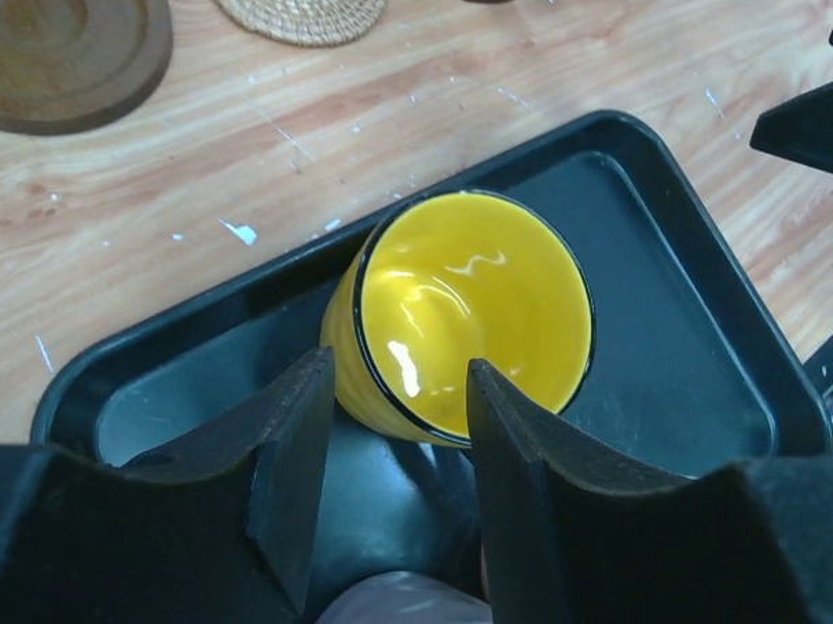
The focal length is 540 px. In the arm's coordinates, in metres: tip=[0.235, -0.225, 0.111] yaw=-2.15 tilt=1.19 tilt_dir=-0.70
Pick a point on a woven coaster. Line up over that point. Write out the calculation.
Woven coaster: pixel (297, 4)
Where the gripper would land: (385, 373)
Offset right in the picture ≈ -0.035 m
Offset up in the picture ≈ 0.198 m
Picture right, in the arm's axes = (cos(yaw), sin(yaw)) = (cos(-2.15), sin(-2.15)) = (-0.547, -0.837)
Picture up, in the arm's axes = (-sin(yaw), cos(yaw)) = (0.837, -0.547)
Move = offset right · picture right + offset up · picture up = -0.035 · (-0.547, -0.837) + 0.198 · (0.837, -0.547) = (0.185, -0.079) m
Goal = tip + move = (0.235, -0.225) + (0.185, -0.079) = (0.420, -0.304) m
Distance to move = √(0.185² + (-0.079)²) = 0.201 m
Lined up before the move (within 0.02 m)? 0.201 ≥ 0.02, so no
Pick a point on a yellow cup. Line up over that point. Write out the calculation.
Yellow cup: pixel (465, 276)
Where the gripper would land: (385, 373)
Offset right in the picture ≈ 0.047 m
Offset up in the picture ≈ 0.053 m
Picture right, in the arm's axes = (cos(yaw), sin(yaw)) = (cos(-2.15), sin(-2.15)) = (-0.547, -0.837)
Picture up, in the arm's axes = (-sin(yaw), cos(yaw)) = (0.837, -0.547)
Move = offset right · picture right + offset up · picture up = 0.047 · (-0.547, -0.837) + 0.053 · (0.837, -0.547) = (0.019, -0.068) m
Goal = tip + move = (0.235, -0.225) + (0.019, -0.068) = (0.254, -0.293) m
Distance to move = √(0.019² + (-0.068)²) = 0.071 m
Lined up before the move (within 0.02 m)? 0.071 ≥ 0.02, so no
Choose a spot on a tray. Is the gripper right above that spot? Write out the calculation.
Tray: pixel (697, 384)
Where the gripper would land: (385, 373)
Offset right in the picture ≈ 0.208 m
Offset up in the picture ≈ 0.021 m (measured in the arm's xy plane; from this camera angle, the point appears below the landing spot)
Picture right, in the arm's axes = (cos(yaw), sin(yaw)) = (cos(-2.15), sin(-2.15)) = (-0.547, -0.837)
Picture up, in the arm's axes = (-sin(yaw), cos(yaw)) = (0.837, -0.547)
Move = offset right · picture right + offset up · picture up = 0.208 · (-0.547, -0.837) + 0.021 · (0.837, -0.547) = (-0.096, -0.186) m
Goal = tip + move = (0.235, -0.225) + (-0.096, -0.186) = (0.139, -0.411) m
Distance to move = √((-0.096)² + (-0.186)²) = 0.209 m
Lined up (within 0.02 m)? 0.209 ≥ 0.02, so no
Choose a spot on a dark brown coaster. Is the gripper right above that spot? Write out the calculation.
Dark brown coaster: pixel (65, 46)
Where the gripper would land: (385, 373)
Offset right in the picture ≈ -0.132 m
Offset up in the picture ≈ 0.143 m
Picture right, in the arm's axes = (cos(yaw), sin(yaw)) = (cos(-2.15), sin(-2.15)) = (-0.547, -0.837)
Picture up, in the arm's axes = (-sin(yaw), cos(yaw)) = (0.837, -0.547)
Move = offset right · picture right + offset up · picture up = -0.132 · (-0.547, -0.837) + 0.143 · (0.837, -0.547) = (0.192, 0.032) m
Goal = tip + move = (0.235, -0.225) + (0.192, 0.032) = (0.427, -0.193) m
Distance to move = √(0.192² + 0.032²) = 0.195 m
Lined up (within 0.02 m)? 0.195 ≥ 0.02, so no
